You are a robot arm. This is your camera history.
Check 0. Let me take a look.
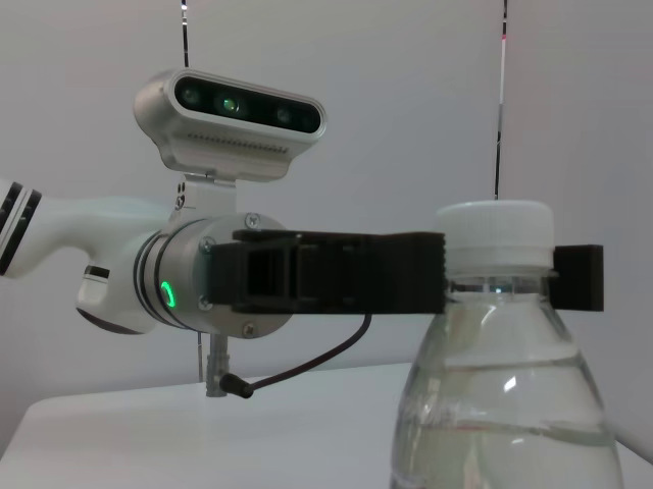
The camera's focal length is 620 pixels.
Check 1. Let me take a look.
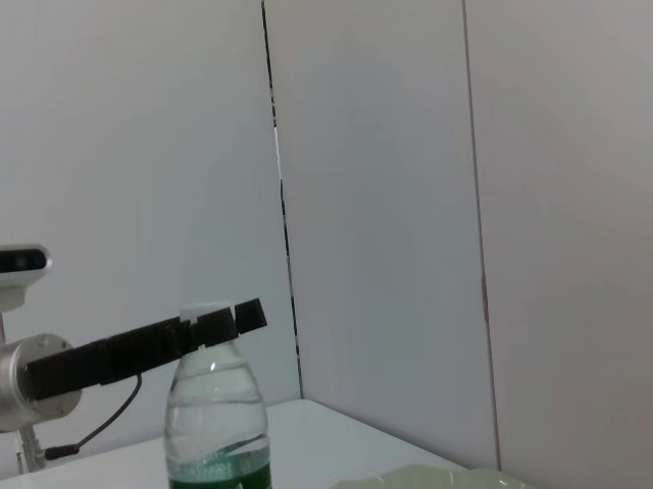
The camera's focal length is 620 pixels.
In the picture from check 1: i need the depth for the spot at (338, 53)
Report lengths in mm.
Depth: 801 mm.
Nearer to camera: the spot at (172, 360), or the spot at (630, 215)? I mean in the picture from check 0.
Closer: the spot at (630, 215)
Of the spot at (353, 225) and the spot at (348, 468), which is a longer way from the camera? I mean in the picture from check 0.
I'd go with the spot at (353, 225).
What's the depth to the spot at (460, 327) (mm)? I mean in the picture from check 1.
It's about 681 mm away.
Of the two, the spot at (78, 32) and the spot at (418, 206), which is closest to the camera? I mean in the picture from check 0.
the spot at (78, 32)
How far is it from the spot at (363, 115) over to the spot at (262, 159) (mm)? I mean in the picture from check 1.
They're about 215 mm apart.
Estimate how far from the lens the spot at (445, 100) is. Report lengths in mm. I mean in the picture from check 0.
The spot at (445, 100) sits about 782 mm away.
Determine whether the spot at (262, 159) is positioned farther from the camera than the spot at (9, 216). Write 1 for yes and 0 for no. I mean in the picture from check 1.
1
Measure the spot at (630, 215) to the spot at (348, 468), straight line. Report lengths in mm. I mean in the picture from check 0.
Close to 366 mm.
